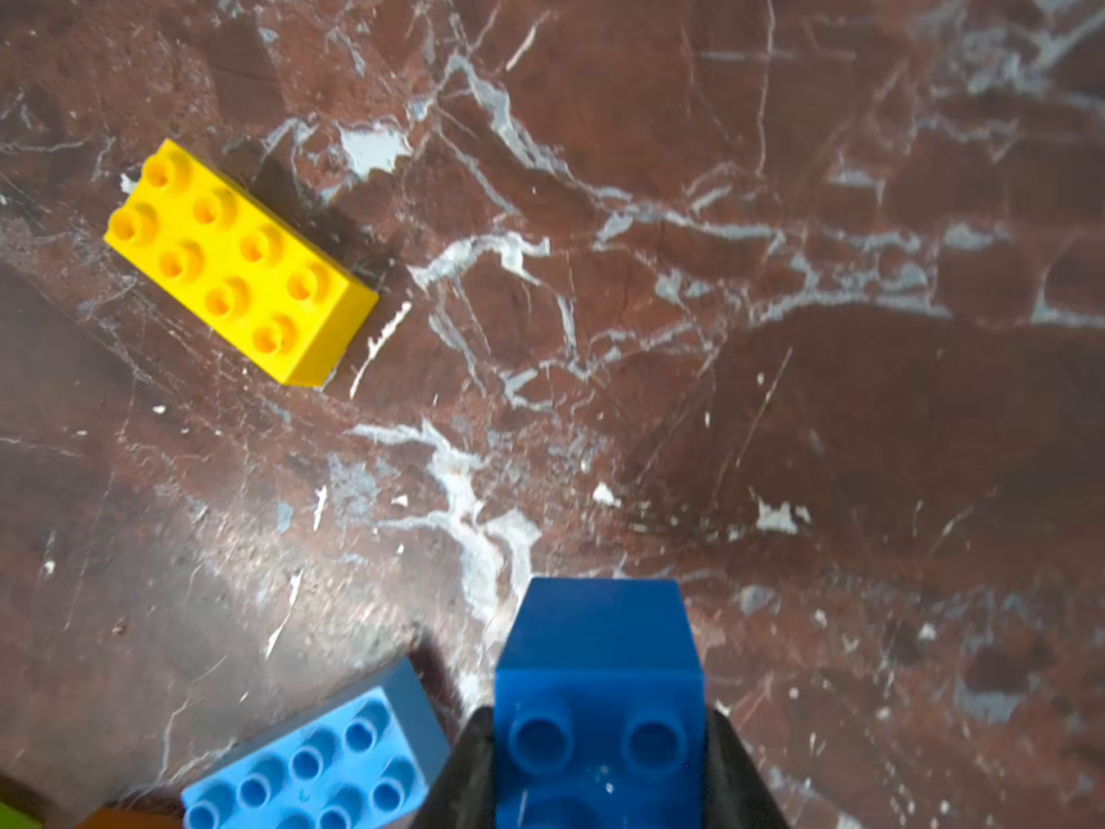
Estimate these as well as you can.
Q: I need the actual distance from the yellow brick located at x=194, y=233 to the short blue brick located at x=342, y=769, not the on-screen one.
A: Approx. 14.1 centimeters.
